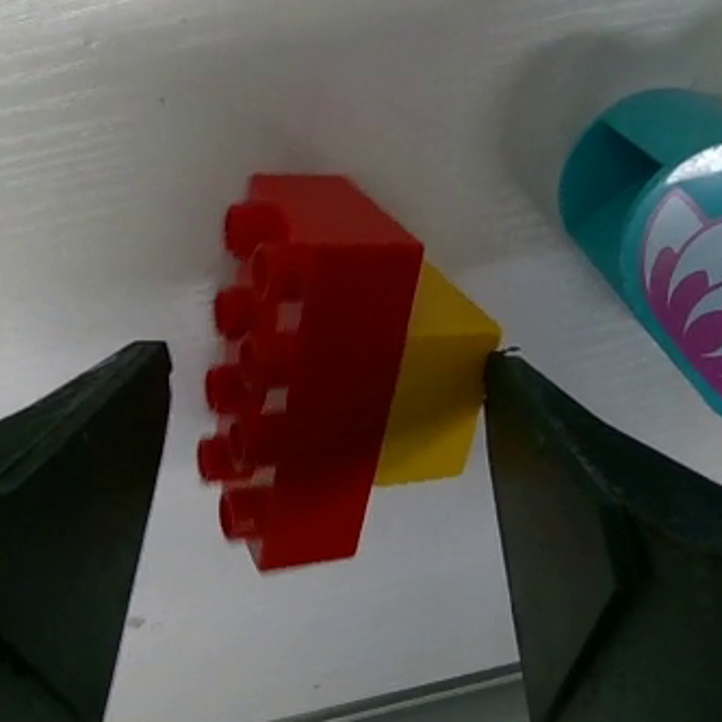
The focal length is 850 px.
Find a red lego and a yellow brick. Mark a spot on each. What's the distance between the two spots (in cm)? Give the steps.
Red lego: at (315, 311), depth ≈ 12.8 cm
Yellow brick: at (434, 413), depth ≈ 14.5 cm
Gap across the image ≈ 2.7 cm
Depth gap = 14.5 - 12.8 = 1.7 cm
Total distance = √(gap across the image² + depth gap²) = √(2.7² + 1.7²) = 3.2 cm
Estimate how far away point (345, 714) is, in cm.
22.9
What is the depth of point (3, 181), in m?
0.156
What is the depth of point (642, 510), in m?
0.078
